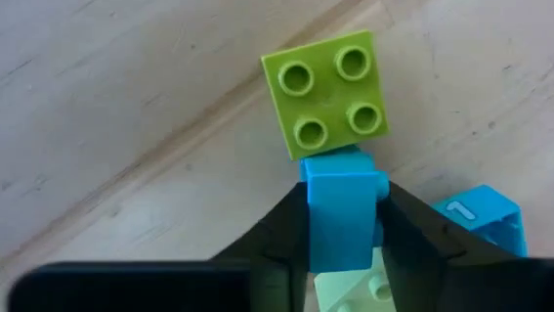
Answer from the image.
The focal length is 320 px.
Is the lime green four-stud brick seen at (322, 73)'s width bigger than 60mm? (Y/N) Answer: N
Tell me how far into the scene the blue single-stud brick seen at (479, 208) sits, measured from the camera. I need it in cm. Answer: 11.3cm, roughly.
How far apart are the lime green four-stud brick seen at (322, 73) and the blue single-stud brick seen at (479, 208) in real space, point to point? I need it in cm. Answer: Straight line: 7.6cm.
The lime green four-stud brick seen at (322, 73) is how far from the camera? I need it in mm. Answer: Depth: 88mm.
